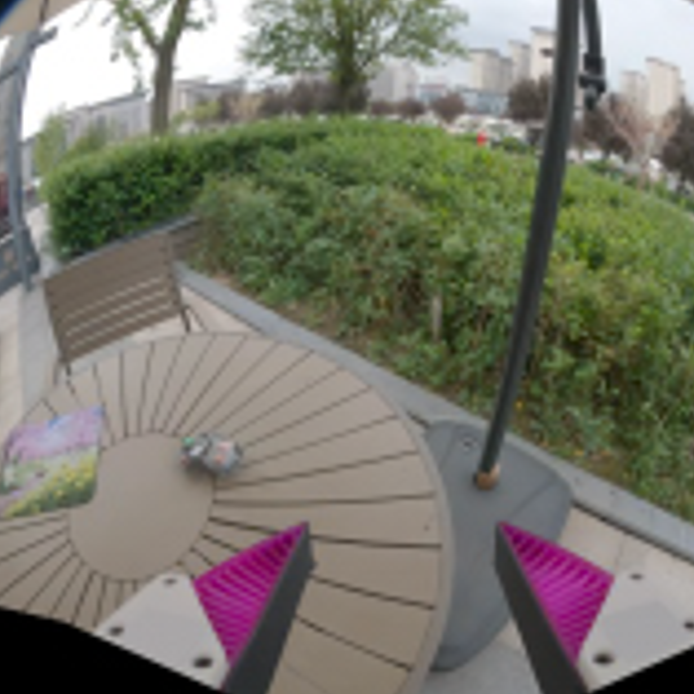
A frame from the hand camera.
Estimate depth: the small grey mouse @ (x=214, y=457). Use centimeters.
47.3 cm.
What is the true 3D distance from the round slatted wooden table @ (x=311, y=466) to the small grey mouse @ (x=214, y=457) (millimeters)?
Approximately 131 mm.
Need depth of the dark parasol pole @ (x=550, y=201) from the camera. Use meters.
It's roughly 0.645 m from the lens.
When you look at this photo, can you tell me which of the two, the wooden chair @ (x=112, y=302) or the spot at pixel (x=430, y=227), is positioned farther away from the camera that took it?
I think the spot at pixel (x=430, y=227).
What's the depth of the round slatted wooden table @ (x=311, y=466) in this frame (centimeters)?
Its depth is about 49.6 cm.
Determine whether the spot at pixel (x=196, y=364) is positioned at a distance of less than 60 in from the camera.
Yes.
